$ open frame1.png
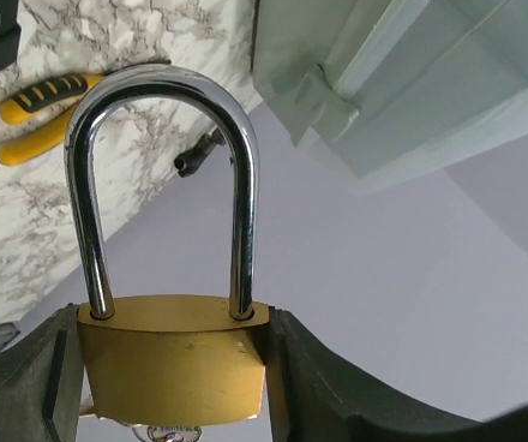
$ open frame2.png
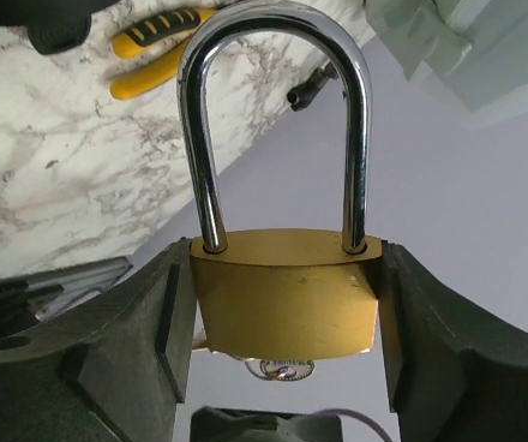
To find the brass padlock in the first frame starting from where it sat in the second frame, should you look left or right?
left
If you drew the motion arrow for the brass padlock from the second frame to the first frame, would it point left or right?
left
